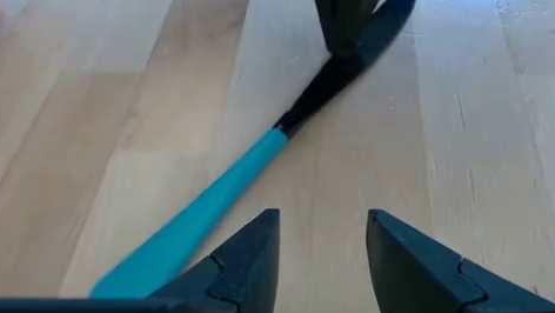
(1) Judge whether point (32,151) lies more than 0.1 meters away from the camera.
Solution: yes
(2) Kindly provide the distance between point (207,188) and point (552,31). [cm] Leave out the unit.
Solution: 19.5
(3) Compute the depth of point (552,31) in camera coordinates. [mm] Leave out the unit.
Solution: 196
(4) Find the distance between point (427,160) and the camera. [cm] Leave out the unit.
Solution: 16.2
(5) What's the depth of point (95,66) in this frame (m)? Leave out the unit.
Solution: 0.208
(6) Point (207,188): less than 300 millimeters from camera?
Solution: yes
